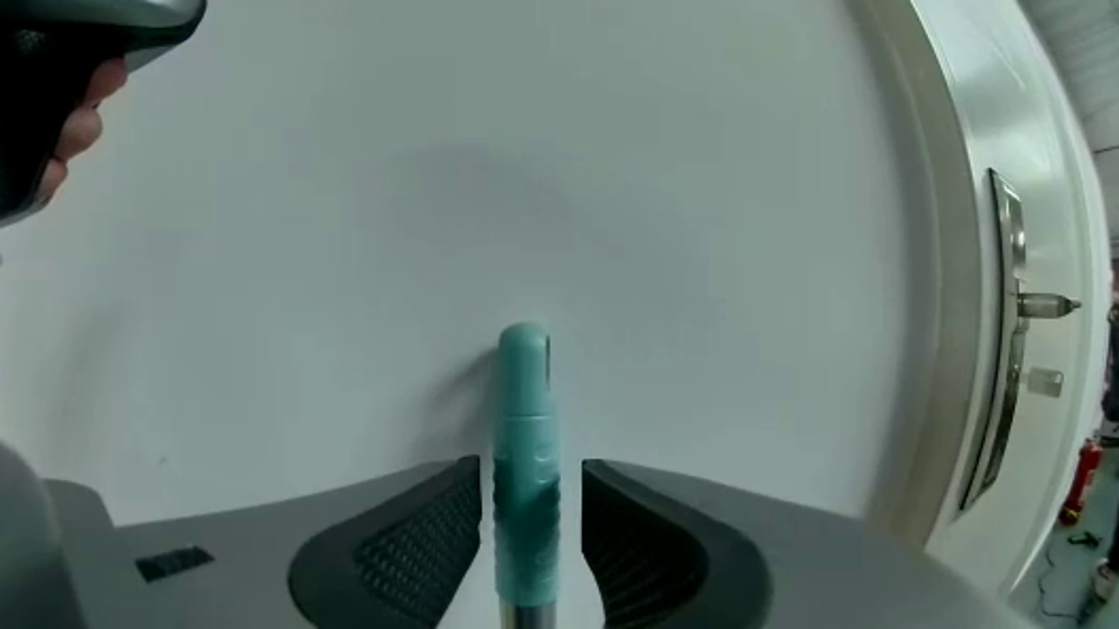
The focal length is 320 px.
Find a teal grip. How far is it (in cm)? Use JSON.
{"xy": [525, 409], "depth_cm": 9.9}
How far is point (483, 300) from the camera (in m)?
0.125
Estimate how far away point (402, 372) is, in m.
0.124
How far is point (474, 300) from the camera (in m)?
0.125
